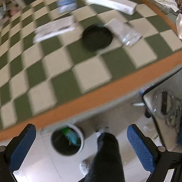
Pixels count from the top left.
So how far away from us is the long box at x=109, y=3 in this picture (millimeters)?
323
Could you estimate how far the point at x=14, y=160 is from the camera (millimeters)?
55
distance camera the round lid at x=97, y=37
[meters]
0.301
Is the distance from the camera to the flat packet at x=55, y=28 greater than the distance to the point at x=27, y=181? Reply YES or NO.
NO
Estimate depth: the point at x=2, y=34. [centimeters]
41.2
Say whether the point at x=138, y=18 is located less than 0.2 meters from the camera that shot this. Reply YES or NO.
NO
